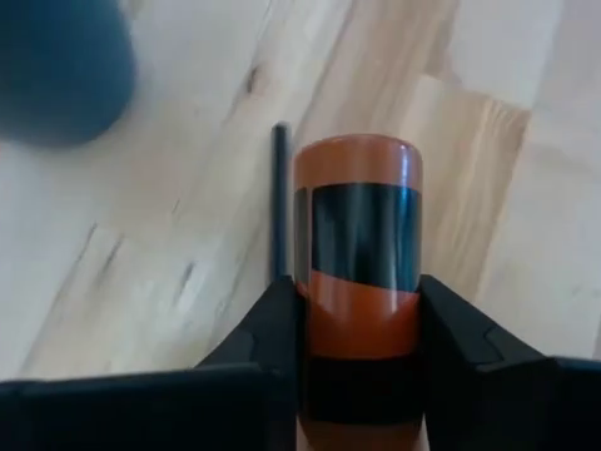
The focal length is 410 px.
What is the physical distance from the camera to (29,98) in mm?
108

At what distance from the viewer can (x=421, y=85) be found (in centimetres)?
15.0

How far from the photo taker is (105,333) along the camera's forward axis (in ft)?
0.439

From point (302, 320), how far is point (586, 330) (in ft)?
0.341

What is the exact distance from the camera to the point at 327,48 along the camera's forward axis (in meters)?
0.154

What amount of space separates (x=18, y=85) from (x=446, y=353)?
117mm

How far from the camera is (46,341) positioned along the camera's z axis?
13.4cm

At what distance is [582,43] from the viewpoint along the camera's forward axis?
0.153m

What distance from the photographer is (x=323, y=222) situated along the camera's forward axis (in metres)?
0.091

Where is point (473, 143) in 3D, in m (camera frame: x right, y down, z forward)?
(0.063, -0.030, 0.145)

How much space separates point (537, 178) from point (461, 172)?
0.028 metres

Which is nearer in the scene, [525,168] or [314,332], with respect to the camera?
[314,332]

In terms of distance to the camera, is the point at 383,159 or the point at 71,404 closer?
the point at 71,404

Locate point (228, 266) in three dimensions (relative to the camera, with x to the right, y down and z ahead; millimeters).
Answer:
(-24, 14, 138)

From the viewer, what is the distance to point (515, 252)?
0.137m

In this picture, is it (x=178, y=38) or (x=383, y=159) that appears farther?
(x=178, y=38)

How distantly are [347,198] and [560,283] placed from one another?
94 mm
